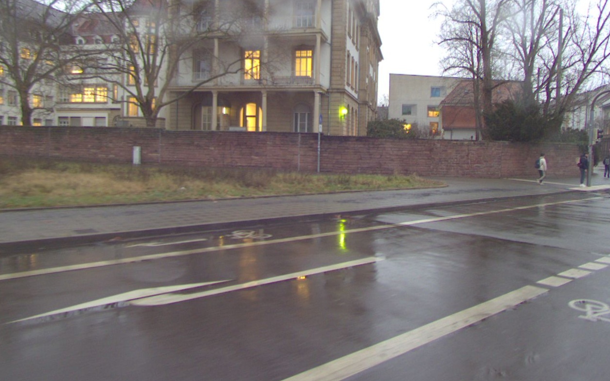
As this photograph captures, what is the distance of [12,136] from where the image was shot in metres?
34.2

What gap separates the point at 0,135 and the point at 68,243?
3311 cm

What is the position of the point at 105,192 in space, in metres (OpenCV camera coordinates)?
(-5.29, 0.06, 12.59)

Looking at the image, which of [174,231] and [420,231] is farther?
[420,231]

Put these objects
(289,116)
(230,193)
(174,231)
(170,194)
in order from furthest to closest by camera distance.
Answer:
(289,116), (230,193), (170,194), (174,231)

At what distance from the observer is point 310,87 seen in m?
38.1

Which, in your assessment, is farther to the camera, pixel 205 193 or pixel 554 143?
pixel 554 143

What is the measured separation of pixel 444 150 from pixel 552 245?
2161 centimetres

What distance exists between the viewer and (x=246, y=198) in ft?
44.6

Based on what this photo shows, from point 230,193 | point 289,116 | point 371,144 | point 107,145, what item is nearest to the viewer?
point 230,193

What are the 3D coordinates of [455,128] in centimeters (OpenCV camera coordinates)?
(2062, -820, 6633)

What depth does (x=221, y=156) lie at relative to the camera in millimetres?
29626

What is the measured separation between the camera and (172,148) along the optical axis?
99.6ft

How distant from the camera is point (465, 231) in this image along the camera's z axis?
9998mm

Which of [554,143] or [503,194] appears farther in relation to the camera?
[554,143]

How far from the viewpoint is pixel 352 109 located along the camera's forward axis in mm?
47301

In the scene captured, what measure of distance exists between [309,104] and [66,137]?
1961 centimetres

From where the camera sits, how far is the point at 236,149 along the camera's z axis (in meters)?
29.4

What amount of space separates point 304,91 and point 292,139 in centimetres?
1353

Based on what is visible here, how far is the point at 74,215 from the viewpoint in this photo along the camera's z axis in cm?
974

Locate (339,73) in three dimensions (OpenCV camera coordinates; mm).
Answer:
(2922, -9614, 40405)

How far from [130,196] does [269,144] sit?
17330 mm

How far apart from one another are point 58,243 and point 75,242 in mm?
267
